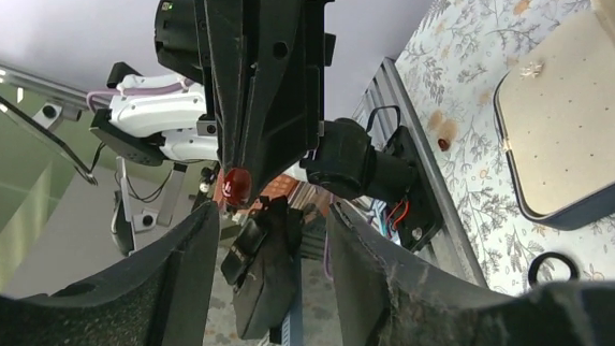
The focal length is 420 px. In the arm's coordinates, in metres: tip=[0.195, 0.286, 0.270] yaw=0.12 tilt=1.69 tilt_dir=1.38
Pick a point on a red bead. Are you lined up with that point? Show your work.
Red bead: pixel (236, 186)
Where the gripper would land if it went straight down: right of the picture
Offset right in the picture ≈ -0.012 m
Offset up in the picture ≈ 0.023 m
Picture right, in the arm's axes = (cos(yaw), sin(yaw)) = (cos(0.12), sin(0.12)) = (0.993, 0.120)
Picture up, in the arm's axes = (-sin(yaw), cos(yaw)) = (-0.120, 0.993)
Move = offset right × picture right + offset up × picture up = -0.012 × (0.993, 0.120) + 0.023 × (-0.120, 0.993) = (-0.015, 0.021) m
Goal = tip + move = (0.195, 0.286) + (-0.015, 0.021) = (0.180, 0.307) m
Length of the move = √((-0.015)² + 0.021²) = 0.026 m
Lined up (within 0.02 m)? 0.026 ≥ 0.02, so no
